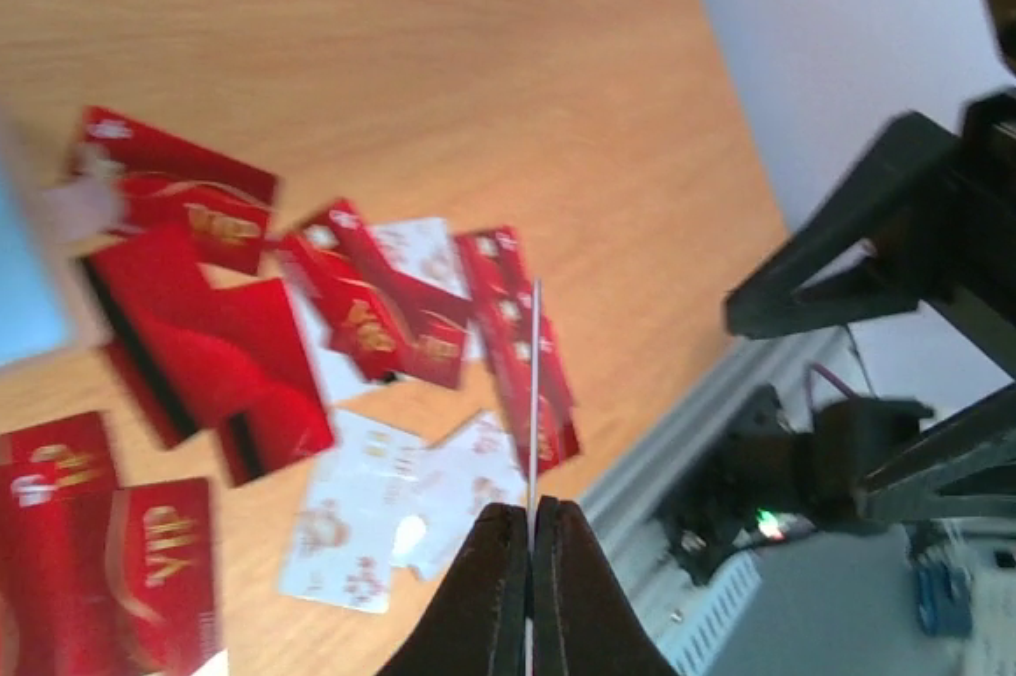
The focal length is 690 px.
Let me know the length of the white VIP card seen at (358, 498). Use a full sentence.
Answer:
Measured along its longest side, the white VIP card seen at (358, 498) is about 0.084 m.
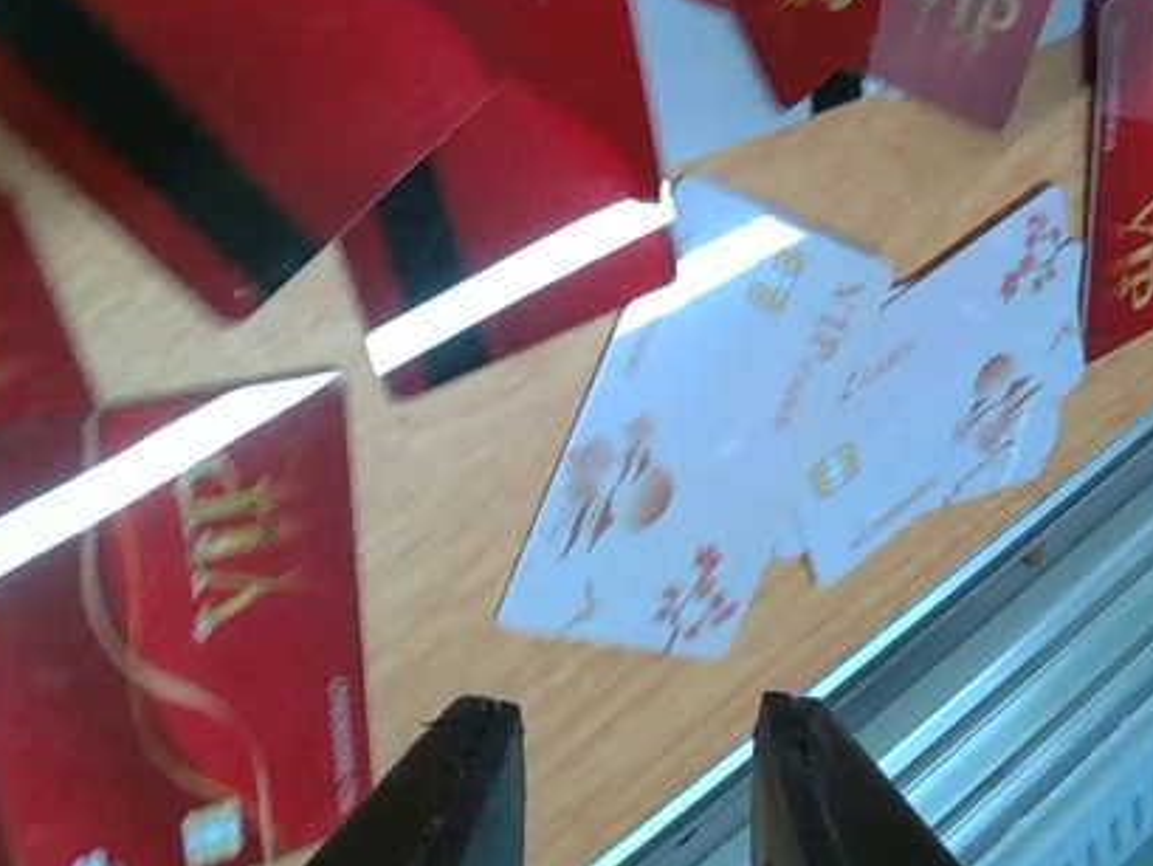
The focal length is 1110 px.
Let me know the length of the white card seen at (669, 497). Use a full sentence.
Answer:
Measured along its longest side, the white card seen at (669, 497) is about 0.085 m.
